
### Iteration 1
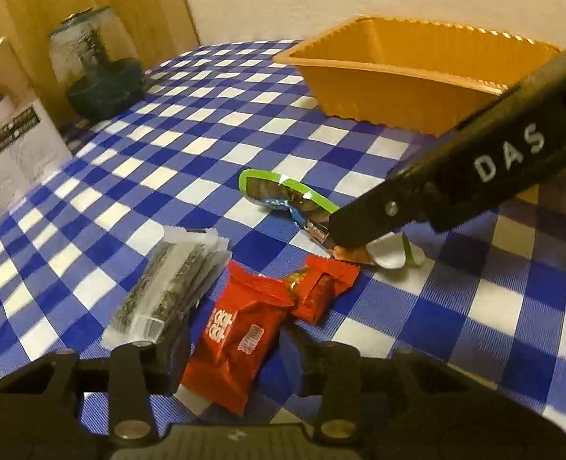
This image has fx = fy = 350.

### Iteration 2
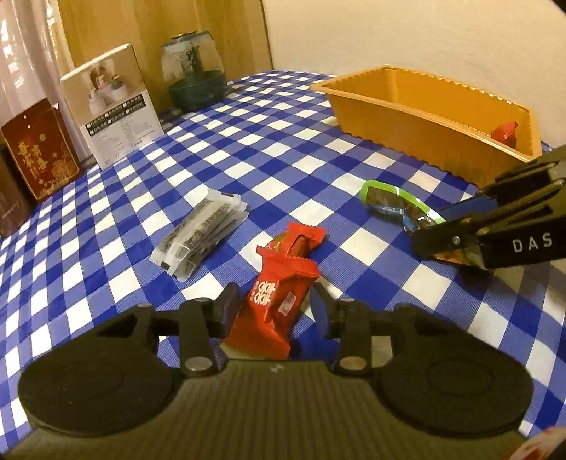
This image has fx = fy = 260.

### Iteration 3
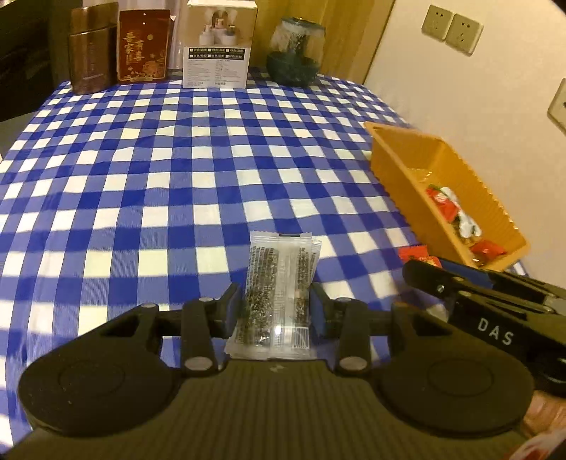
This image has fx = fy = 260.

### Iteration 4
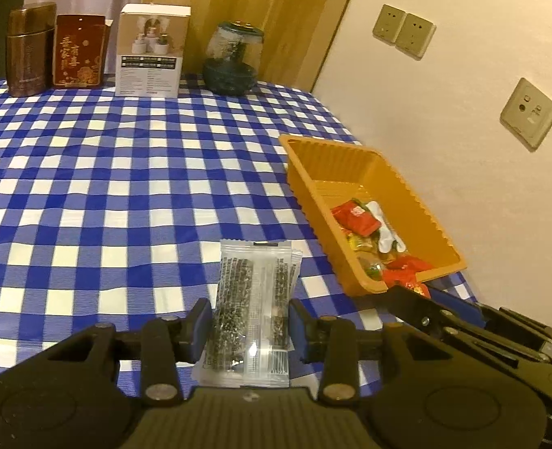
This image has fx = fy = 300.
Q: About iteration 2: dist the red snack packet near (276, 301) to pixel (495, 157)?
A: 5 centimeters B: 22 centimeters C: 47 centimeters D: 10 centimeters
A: B: 22 centimeters
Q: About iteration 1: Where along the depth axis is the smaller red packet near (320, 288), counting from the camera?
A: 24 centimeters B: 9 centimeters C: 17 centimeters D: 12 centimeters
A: C: 17 centimeters
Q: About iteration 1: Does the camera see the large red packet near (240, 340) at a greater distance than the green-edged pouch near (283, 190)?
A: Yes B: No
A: B: No
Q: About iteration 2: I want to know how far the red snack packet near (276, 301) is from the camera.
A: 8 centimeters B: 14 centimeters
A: B: 14 centimeters
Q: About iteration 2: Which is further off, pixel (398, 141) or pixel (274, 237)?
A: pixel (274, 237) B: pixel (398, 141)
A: B: pixel (398, 141)
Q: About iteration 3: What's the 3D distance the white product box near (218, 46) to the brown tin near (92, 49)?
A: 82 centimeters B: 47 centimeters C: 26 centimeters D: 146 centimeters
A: C: 26 centimeters
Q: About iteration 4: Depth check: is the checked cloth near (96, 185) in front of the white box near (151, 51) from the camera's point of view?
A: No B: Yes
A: B: Yes
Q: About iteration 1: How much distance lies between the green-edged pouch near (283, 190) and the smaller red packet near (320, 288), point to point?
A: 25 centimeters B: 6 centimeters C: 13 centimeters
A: B: 6 centimeters
